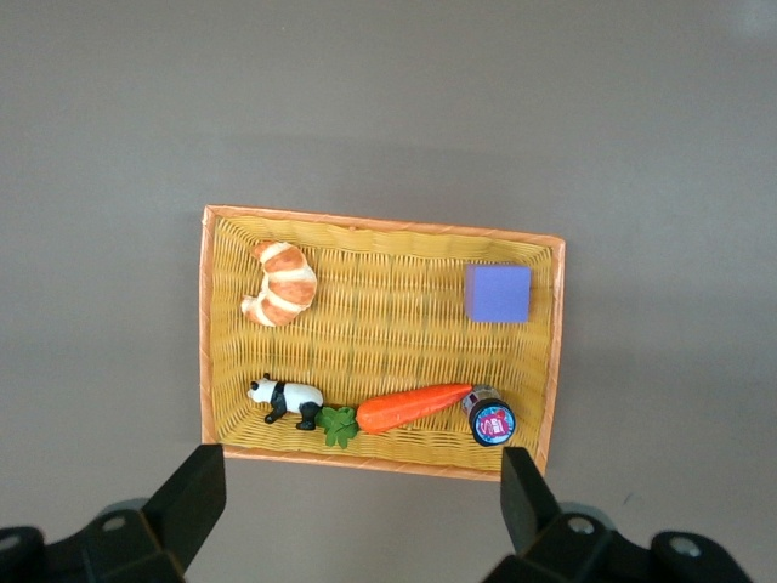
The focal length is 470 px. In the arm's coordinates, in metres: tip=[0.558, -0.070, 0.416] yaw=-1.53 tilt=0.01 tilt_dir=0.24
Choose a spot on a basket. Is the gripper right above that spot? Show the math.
Basket: pixel (386, 327)
Spot straight below the gripper: (385, 321)
Offset right in the picture ≈ 0.002 m
Offset up in the picture ≈ -0.007 m
Picture right, in the arm's axes = (cos(yaw), sin(yaw)) = (cos(-1.53), sin(-1.53)) = (0.041, -0.999)
Picture up, in the arm's axes = (-sin(yaw), cos(yaw)) = (0.999, 0.041)
Move = offset right * picture right + offset up * picture up = 0.002 * (0.041, -0.999) + (-0.007) * (0.999, 0.041) = (-0.007, -0.002) m
Target = tip + move = (0.558, -0.070) + (-0.007, -0.002) = (0.551, -0.072) m
Length of the move = sqrt((-0.007)^2 + (-0.002)^2) = 0.007 m
Lined up (within 0.02 m)? 0.007 < 0.02, so yes
